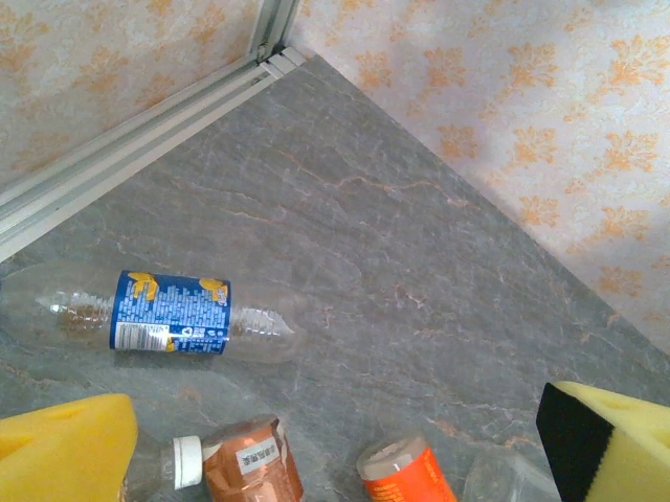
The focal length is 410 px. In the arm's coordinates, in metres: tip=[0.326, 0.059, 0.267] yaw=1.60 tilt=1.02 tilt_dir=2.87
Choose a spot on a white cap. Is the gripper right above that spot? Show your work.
White cap: at (186, 447)
Where the gripper would land: (196, 451)
Gap right in the picture ≈ -0.007 m
Gap up in the picture ≈ 0.002 m
Picture right, in the arm's axes = (cos(yaw), sin(yaw)) = (cos(1.60), sin(1.60)) = (-0.029, 1.000)
Picture up, in the arm's axes = (-sin(yaw), cos(yaw)) = (-1.000, -0.029)
Move = gap right · picture right + gap up · picture up = -0.007 · (-0.029, 1.000) + 0.002 · (-1.000, -0.029) = (-0.002, -0.007) m
Target = tip + move = (0.326, 0.059) + (-0.002, -0.007) = (0.324, 0.052) m
Length of the move = √((-0.002)² + (-0.007)²) = 0.007 m
Lined up (within 0.02 m)? 0.007 < 0.02, so yes
